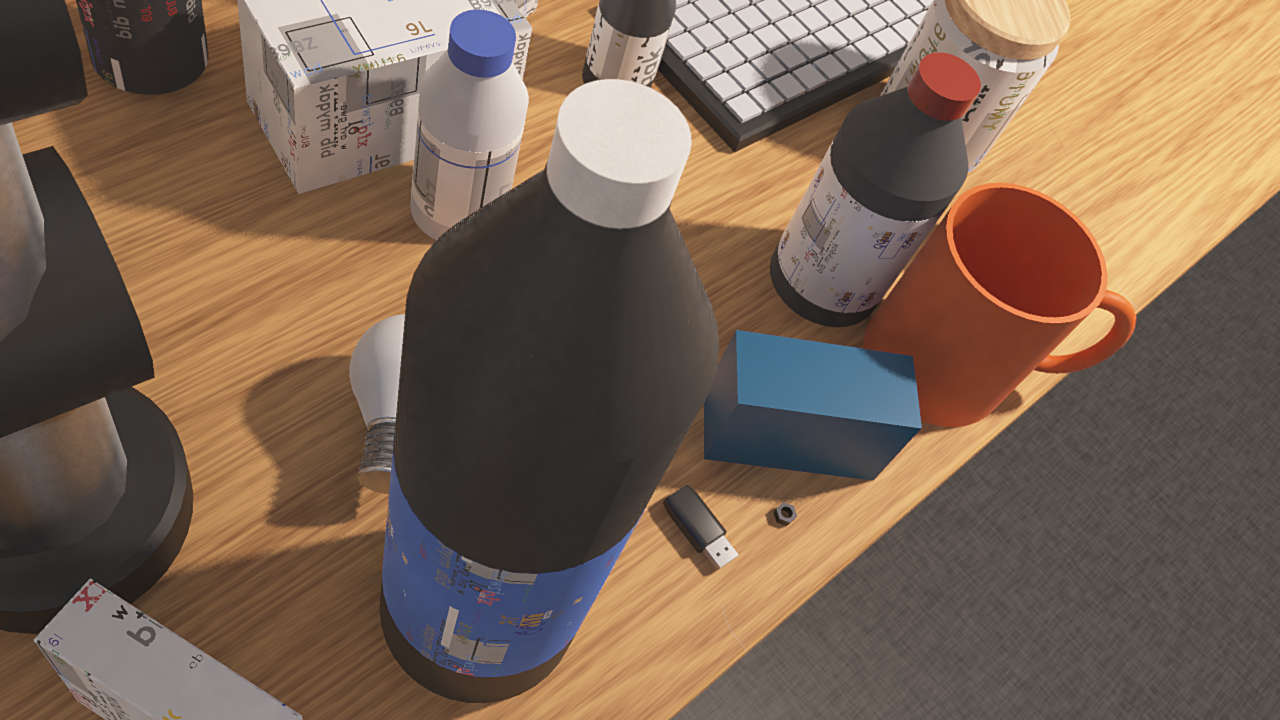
Tell me how far into the scene the block @ (x=810, y=406) sits, measured from the camera. Reply in plain English.
=> The depth is 53 centimetres.
Estimate the camera's range to the box @ (x=348, y=77). Reply in plain English.
=> Looks like 55 centimetres.
Straight-line distance, the box @ (x=348, y=77) to the block @ (x=810, y=406)? Reply in plain English.
=> Straight line: 27 centimetres.
Between the mug @ (x=982, y=331) and pixel (x=47, y=21), how far is it? Reply in plain English.
=> That's roughly 43 centimetres.
quick q: the bottle @ (x=876, y=195) farther from cam than pixel (x=582, y=187)? True or false?
=> true
